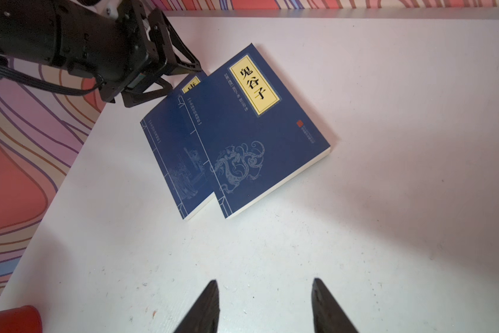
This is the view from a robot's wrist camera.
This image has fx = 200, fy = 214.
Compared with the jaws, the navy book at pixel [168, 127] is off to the left.
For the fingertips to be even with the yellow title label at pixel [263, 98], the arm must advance 20 centimetres.
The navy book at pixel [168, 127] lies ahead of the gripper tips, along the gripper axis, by 23 centimetres.
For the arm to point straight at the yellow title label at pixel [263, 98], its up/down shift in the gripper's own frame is 6 centimetres up.
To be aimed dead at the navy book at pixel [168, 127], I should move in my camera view up.
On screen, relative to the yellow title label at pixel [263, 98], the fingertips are lower.
